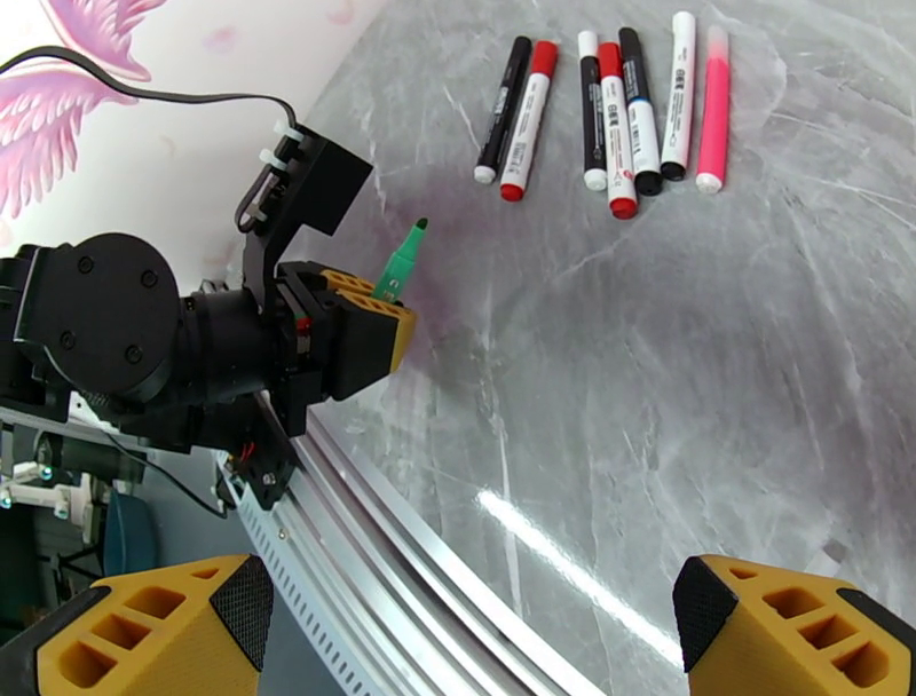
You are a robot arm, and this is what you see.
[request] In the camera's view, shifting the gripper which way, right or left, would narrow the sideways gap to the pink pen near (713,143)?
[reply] Right
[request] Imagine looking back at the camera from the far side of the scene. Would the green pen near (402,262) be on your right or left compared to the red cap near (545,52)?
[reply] Right
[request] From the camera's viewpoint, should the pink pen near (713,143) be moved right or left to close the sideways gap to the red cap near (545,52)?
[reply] Left
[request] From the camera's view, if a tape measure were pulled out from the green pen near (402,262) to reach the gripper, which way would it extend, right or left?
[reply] Right
